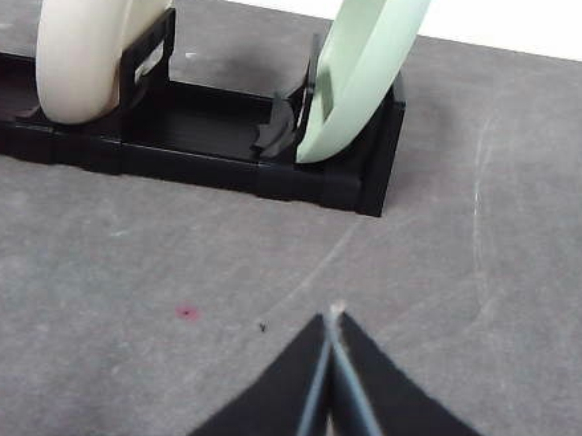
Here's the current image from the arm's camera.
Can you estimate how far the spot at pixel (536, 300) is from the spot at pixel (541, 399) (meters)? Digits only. 0.073
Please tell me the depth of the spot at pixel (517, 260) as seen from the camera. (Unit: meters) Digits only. 0.361
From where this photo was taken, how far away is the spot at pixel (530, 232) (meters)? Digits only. 0.389
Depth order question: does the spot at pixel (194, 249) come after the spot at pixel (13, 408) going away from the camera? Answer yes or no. yes
